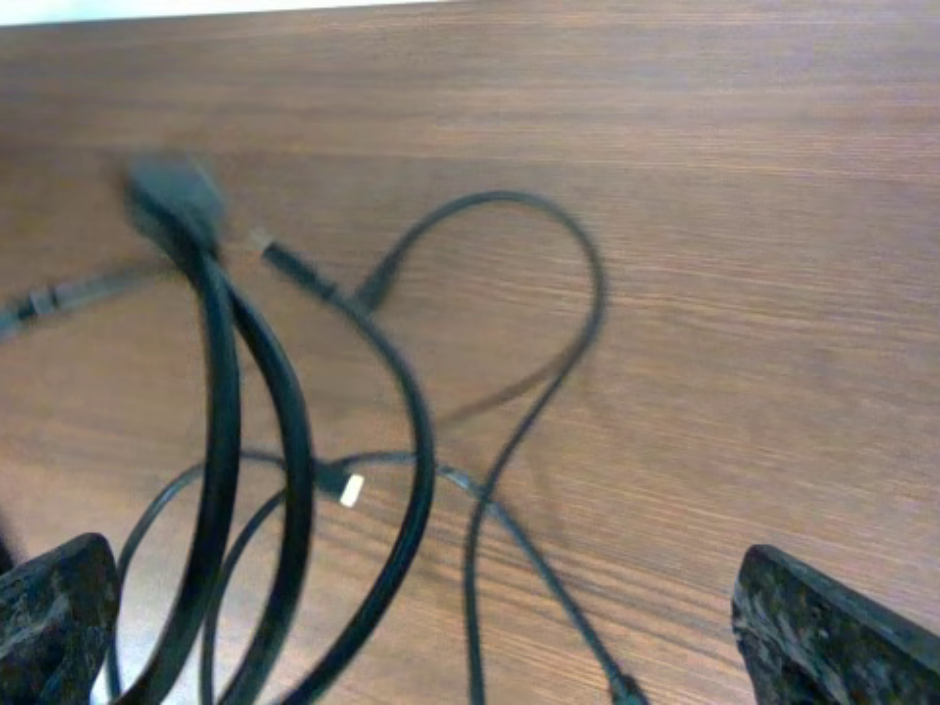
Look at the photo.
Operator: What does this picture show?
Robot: Several dark cables lie looped and crossed over a brown wood-grain surface, with dark gripper fingers at the lower corners.
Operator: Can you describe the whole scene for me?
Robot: A loose tangle of black cables, some thick and some thin, spreads over a brown wood-grain surface, mostly on the left and in the middle. Some of the cables end in connectors, and the upper left part of the picture is blurry. Two dark, mottled gripper fingers poke in from the lower left and lower right corners, while the right side of the surface is mostly bare.
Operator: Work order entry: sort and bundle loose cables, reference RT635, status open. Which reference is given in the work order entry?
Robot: The reference given is RT635.
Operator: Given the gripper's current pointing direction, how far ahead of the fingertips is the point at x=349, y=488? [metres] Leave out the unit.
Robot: 0.246
